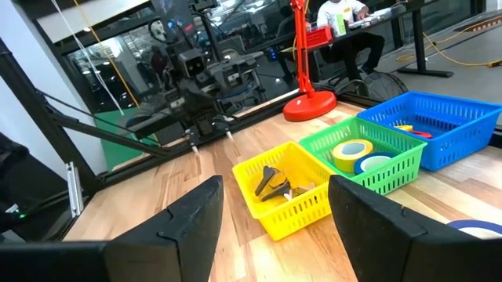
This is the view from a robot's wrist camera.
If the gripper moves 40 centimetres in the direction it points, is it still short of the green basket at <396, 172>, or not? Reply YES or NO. NO.
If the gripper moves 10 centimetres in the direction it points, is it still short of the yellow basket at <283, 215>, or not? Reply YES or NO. YES.
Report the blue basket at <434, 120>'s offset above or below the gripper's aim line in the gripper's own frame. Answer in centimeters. The up/down offset of the blue basket at <434, 120> from the tool axis, in gripper coordinates, is 5.5 centimetres down.
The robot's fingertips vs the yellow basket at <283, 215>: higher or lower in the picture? The robot's fingertips are higher in the picture.
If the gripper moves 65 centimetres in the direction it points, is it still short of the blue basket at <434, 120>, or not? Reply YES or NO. NO.
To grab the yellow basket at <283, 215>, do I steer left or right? Pretty sure it's right.
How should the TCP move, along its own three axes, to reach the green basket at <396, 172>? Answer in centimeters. You'd move 16.1 centimetres right, 8.8 centimetres down and 18.0 centimetres forward.
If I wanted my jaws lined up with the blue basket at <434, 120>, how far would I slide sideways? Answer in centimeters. 27.8 centimetres right, approximately.
